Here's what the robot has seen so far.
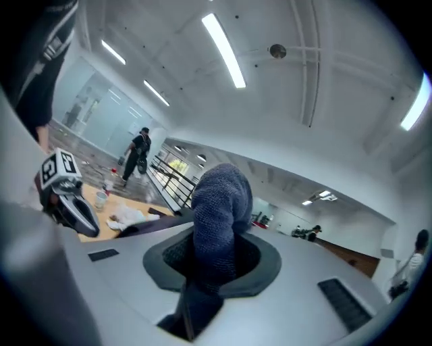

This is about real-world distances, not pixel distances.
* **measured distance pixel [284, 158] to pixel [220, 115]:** 9 ft.
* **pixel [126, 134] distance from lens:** 11 ft.
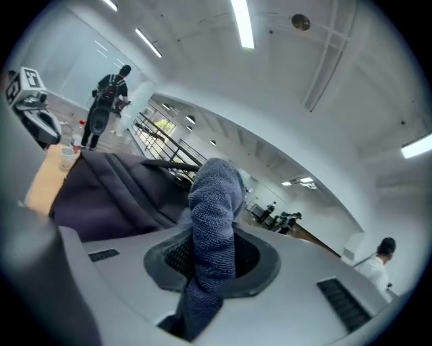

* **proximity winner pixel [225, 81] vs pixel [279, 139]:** Pixel [279, 139].
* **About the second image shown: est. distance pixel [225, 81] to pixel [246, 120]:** 5 ft.
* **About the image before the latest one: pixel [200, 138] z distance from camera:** 11 ft.
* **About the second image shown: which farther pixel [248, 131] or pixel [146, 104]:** Pixel [146, 104].
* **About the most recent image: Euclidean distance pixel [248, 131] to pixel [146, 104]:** 15 ft.
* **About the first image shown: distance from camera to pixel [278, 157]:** 6 ft.
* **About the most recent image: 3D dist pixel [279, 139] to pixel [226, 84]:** 7 ft.
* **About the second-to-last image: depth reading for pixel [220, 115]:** 11 ft.
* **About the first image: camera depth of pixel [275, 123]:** 7 ft.
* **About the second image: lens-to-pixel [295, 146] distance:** 5 ft.
